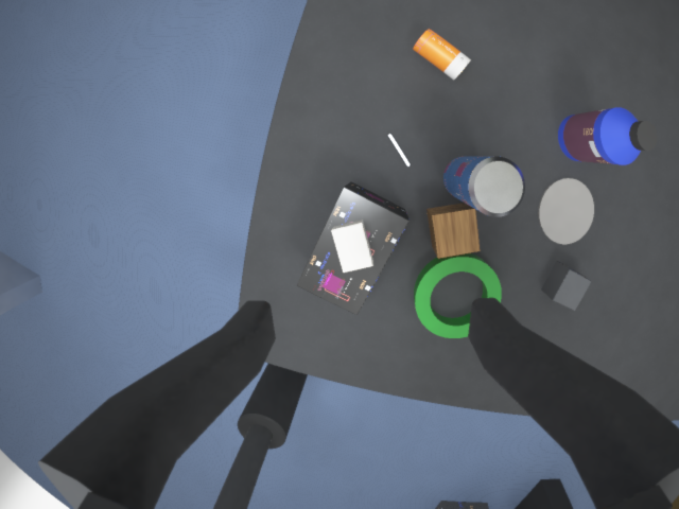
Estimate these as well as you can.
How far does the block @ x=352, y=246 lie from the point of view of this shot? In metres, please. 0.329 m
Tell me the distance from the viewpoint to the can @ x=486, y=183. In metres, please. 0.260 m
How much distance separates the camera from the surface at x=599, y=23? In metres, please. 0.291 m
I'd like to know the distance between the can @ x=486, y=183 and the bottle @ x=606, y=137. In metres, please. 0.159 m
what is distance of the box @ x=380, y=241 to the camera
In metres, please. 0.342 m
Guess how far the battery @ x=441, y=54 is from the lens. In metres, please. 0.320 m
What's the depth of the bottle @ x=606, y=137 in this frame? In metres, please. 0.253 m
